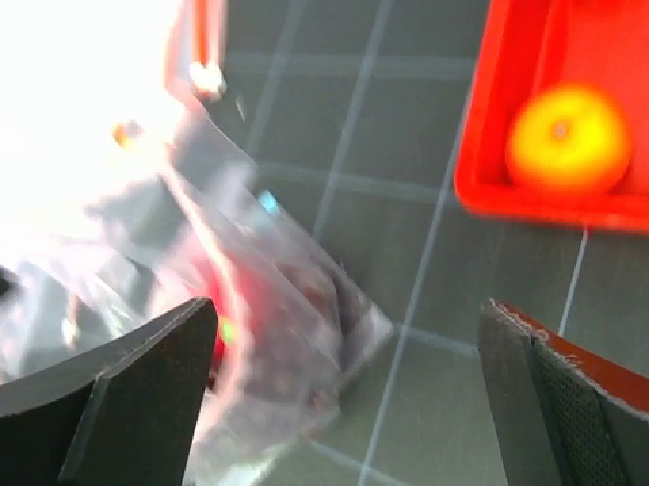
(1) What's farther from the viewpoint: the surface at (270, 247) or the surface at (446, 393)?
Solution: The surface at (270, 247).
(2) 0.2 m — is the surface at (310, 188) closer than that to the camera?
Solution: No.
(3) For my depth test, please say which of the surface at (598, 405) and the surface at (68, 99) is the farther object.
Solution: The surface at (68, 99).
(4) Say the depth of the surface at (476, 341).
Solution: Around 0.372 m.
